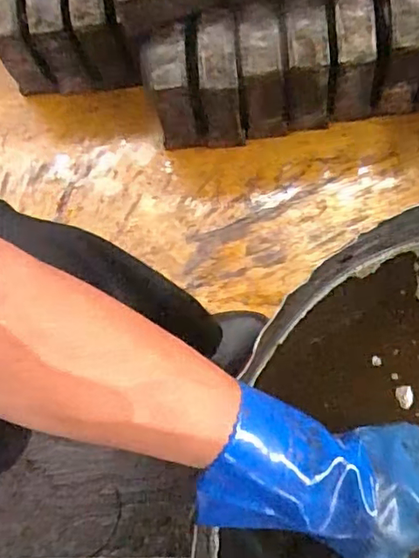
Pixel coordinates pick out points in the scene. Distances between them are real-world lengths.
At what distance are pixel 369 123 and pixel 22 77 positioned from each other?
66.2 cm

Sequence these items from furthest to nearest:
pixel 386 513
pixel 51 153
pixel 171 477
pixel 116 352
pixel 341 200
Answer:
pixel 51 153, pixel 341 200, pixel 171 477, pixel 386 513, pixel 116 352

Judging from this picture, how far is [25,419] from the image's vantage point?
1.035ft

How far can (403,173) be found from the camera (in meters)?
0.97

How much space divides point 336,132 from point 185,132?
0.895ft

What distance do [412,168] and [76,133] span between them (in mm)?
633

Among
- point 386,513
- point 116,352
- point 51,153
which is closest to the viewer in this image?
point 116,352

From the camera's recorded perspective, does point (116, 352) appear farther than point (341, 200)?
No

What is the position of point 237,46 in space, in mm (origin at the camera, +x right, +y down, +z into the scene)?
(45, -363, 891)

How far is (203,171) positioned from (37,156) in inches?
13.26

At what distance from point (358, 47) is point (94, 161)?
1.672 feet

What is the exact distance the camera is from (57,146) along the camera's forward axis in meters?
1.11

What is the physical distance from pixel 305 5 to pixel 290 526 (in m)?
0.79

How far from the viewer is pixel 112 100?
1.08m

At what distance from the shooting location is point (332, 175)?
1.00 metres

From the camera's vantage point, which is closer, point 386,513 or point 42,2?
point 386,513

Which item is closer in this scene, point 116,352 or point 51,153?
point 116,352

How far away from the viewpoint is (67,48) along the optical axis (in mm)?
1002

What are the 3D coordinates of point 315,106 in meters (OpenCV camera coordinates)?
(0.181, -0.293, 0.961)

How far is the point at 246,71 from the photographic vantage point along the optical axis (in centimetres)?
88.5

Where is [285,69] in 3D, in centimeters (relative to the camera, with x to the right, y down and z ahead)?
(11.7, -32.1, 86.8)

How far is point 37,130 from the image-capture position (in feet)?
3.69

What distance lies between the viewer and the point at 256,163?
1.03m
